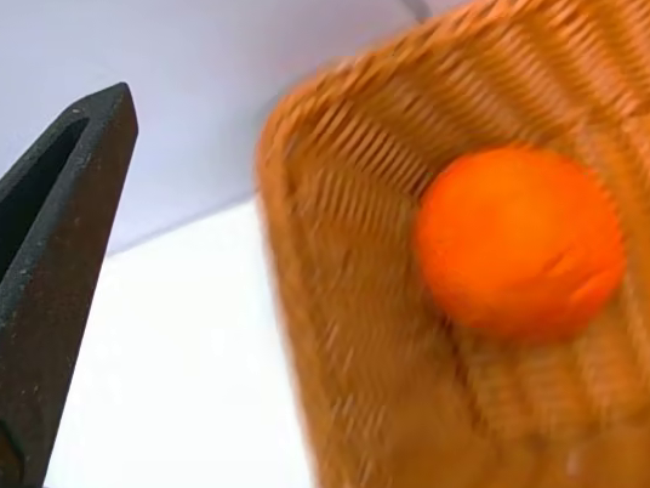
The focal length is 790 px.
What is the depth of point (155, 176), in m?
0.371
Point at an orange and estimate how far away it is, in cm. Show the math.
Position in the image: (519, 248)
Opposite edges: (415, 244), (622, 244)
Span in pixels = 622 − 415 = 207 px
Actual span ≈ 7.3 cm
Distance from the camera = focal length × actual span / span in pixels = 790 × 7.3 / 207 = 27.9 cm
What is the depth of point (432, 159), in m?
0.355
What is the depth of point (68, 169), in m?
0.104
